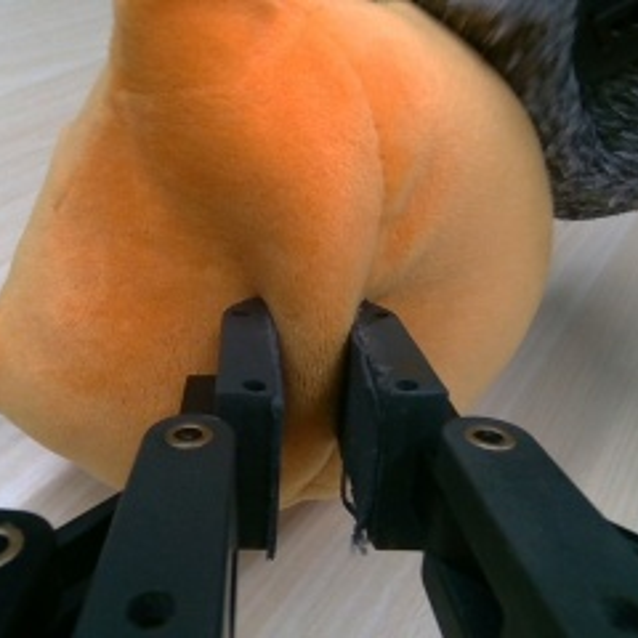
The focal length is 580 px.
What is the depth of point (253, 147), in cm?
8.7
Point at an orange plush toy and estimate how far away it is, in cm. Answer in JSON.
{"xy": [299, 166], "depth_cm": 8.8}
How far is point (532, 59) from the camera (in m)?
0.118
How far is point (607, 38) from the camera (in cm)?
12.6
